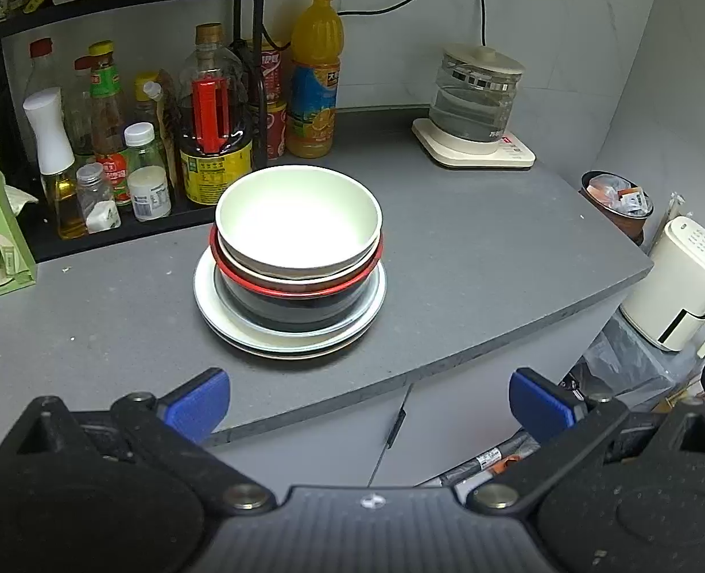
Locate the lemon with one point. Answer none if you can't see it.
none
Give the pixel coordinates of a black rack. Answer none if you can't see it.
(89, 2)
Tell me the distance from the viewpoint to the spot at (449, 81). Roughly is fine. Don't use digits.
Sixty-six centimetres
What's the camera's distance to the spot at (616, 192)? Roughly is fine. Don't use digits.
One hundred centimetres
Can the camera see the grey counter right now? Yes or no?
Yes
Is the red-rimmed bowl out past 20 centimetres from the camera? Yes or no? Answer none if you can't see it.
Yes
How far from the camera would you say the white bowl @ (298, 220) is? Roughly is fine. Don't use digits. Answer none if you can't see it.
Forty-two centimetres
